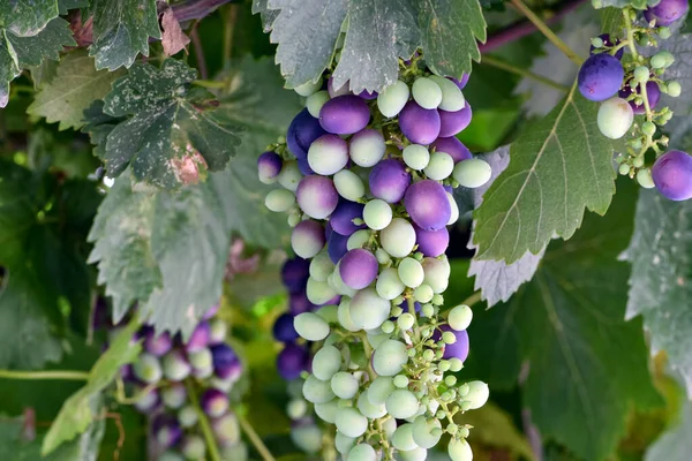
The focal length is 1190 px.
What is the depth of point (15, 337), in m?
0.67
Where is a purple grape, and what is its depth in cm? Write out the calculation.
Location: (345, 114)
Edge pixels: (320, 118), (369, 112)
Apparent span = √((369 − 320)² + (118 − 112)²) = 49 px
Actual span ≈ 1.8 cm
Distance = focal length × actual span ÷ apparent span = 1190 × 1.8 ÷ 49 = 43.7 cm
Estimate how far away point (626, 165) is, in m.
0.44
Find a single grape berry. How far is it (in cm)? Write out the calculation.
Location: (674, 175)
Edge pixels: (670, 151), (677, 199)
Apparent span = √((677 − 670)² + (199 − 151)²) = 49 px
Actual span ≈ 1.8 cm
Distance = focal length × actual span ÷ apparent span = 1190 × 1.8 ÷ 49 = 43.7 cm
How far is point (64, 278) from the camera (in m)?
0.68
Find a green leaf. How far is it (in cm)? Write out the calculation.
Location: (547, 183)
Edge pixels: (489, 257), (598, 107)
Apparent span = √((598 − 489)² + (257 − 107)²) = 185 px
Actual span ≈ 7.7 cm
Distance = focal length × actual span ÷ apparent span = 1190 × 7.7 ÷ 185 = 49.5 cm
